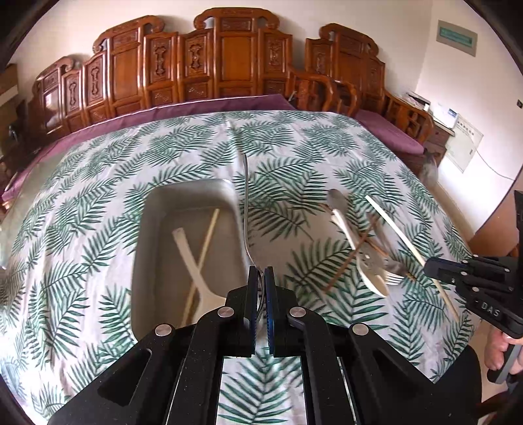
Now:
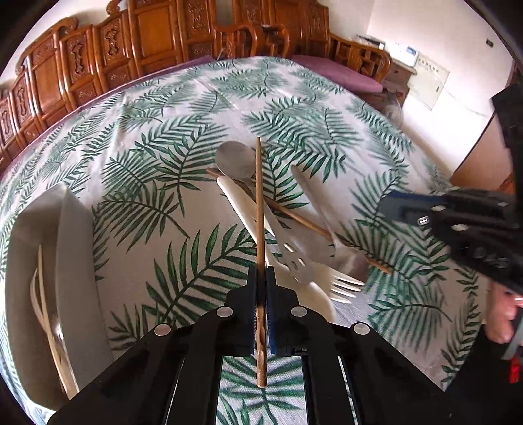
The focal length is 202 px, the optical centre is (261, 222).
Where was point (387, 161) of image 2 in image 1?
[419, 217]
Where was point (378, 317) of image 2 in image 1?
[407, 302]
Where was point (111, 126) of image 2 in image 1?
[226, 144]
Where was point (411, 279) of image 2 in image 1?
[426, 288]
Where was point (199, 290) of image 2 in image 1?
[321, 270]
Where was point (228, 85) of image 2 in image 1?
[317, 139]
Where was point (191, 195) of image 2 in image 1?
[311, 217]
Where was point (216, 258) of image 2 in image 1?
[330, 255]
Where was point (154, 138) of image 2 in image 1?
[274, 169]
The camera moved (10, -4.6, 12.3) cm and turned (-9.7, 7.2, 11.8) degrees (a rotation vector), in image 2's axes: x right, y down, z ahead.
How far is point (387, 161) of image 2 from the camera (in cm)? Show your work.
Match in image 1: (419, 217)
Lens distortion: too large to triangulate
Depth: about 24.1 cm
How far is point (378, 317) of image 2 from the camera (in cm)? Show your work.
Match in image 1: (407, 302)
Lens distortion: too large to triangulate
Depth: about 13.5 cm
